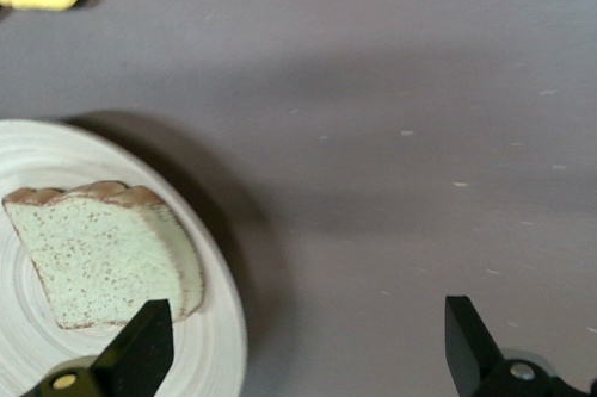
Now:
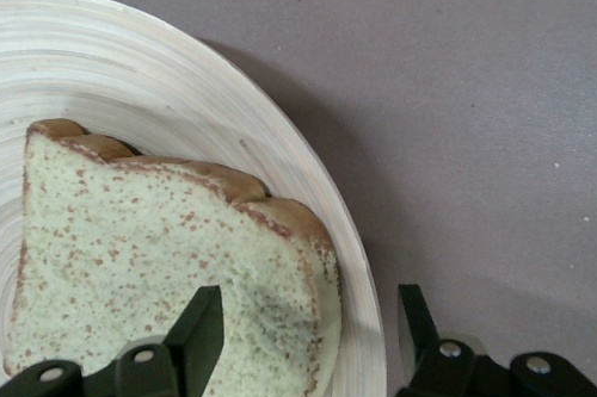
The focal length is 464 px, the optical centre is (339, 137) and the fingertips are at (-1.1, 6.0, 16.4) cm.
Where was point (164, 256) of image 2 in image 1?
[92, 240]
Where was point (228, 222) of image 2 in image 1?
[106, 211]
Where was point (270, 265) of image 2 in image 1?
[132, 224]
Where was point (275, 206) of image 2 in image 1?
[125, 194]
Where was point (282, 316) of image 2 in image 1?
[150, 246]
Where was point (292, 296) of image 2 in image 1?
[148, 235]
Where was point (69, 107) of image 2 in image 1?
[21, 180]
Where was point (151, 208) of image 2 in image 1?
[74, 218]
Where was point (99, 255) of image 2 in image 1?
[67, 252]
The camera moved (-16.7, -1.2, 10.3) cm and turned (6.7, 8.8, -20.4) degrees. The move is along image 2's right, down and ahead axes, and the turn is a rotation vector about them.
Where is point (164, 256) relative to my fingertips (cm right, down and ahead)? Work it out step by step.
Same point in image 1: (92, 240)
Lens distortion: small
Corrected for the turn = (92, 240) rotated by (-6.7, -8.8, 20.4) degrees = (-49, 192)
Shift in x = -49 - 164 = -213 px
Pixels from centre = -49 - 339 = -388 px
Depth = (focal length · move right - pixels from centre · move ahead) / shift = (464 · (-16.7) - (-388) · 10.3) / (-213) = (-7748.8 - (-3996.4)) / (-213) = -3752.4 / (-213) = 17.6 cm
Right of the camera = (x - centre x) · depth / focal length = (164 - 339) · 17.6 / 464 = -6.6 cm
Down from the camera = (y - centre y) · depth / focal length = (256 - 137) · 17.6 / 464 = 4.5 cm
From the fingertips = (right, down, depth) - fingertips = (-6.6, 4.5, 17.6) - (-1.1, 6.0, 16.4) = (-5.5, -1.5, 1.2) cm
Would the fingertips close on that exact spot? no
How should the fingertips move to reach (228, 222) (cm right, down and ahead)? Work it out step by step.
Same point in image 1: (106, 211)
Lens distortion: small
Corrected for the turn = (106, 211) rotated by (-6.7, -8.8, 20.4) degrees = (-18, 166)
Shift in x = -18 - 228 = -246 px
Pixels from centre = -18 - 339 = -357 px
Depth = (focal length · move right - pixels from centre · move ahead) / shift = (464 · (-16.7) - (-357) · 10.3) / (-246) = (-7748.8 - (-3677.1)) / (-246) = -4071.7 / (-246) = 16.6 cm
Right of the camera = (x - centre x) · depth / focal length = (228 - 339) · 16.6 / 464 = -4.0 cm
Down from the camera = (y - centre y) · depth / focal length = (222 - 137) · 16.6 / 464 = 3.0 cm
From the fingertips = (right, down, depth) - fingertips = (-4.0, 3.0, 16.6) - (-1.1, 6.0, 16.4) = (-2.9, -3.0, 0.2) cm
Would the fingertips close on that exact spot? no
